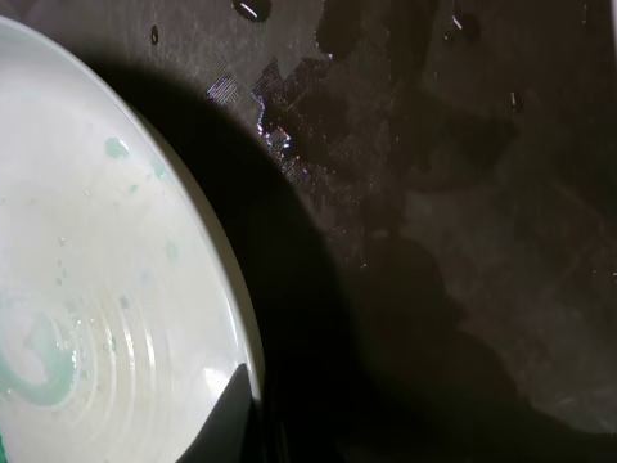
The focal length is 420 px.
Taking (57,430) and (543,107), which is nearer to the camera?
(543,107)

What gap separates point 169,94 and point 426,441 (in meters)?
0.095

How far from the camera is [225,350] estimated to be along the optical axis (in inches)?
3.73

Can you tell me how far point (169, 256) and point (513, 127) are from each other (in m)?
0.075

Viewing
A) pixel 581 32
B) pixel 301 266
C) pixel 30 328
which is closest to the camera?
pixel 581 32

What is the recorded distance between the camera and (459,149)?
0.257 ft

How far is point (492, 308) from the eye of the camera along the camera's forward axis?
3.17 inches

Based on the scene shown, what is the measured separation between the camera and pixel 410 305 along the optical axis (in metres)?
0.085

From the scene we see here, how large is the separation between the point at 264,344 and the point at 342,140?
0.049 m

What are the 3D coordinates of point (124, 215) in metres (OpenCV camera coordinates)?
(-0.045, -0.004, 0.098)

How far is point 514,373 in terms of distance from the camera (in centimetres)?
8.1

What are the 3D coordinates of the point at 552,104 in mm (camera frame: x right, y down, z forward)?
(40, -21, 73)

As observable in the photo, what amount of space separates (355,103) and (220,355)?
0.206 feet

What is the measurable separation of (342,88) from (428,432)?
0.072 m

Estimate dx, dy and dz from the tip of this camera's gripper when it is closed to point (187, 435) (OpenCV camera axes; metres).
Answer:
(-0.020, 0.017, 0.009)

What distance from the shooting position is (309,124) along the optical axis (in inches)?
3.40

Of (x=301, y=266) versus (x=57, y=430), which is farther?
(x=57, y=430)

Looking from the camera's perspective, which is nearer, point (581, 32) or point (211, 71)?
point (581, 32)

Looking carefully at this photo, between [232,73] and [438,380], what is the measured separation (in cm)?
7.7

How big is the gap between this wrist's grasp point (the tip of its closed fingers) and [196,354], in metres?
0.018

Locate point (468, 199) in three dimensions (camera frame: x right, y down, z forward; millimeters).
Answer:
(29, -6, 79)

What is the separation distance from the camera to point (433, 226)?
0.268 ft

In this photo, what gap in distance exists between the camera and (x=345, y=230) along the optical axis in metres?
0.087

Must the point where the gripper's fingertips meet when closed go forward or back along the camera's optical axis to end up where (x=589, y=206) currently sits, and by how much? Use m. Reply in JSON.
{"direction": "back", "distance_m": 0.021}

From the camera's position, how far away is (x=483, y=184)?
0.078 metres

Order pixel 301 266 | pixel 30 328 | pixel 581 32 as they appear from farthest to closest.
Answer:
1. pixel 30 328
2. pixel 301 266
3. pixel 581 32

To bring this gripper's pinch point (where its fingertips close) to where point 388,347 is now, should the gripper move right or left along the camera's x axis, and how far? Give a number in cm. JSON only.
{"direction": "right", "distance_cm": 2.7}
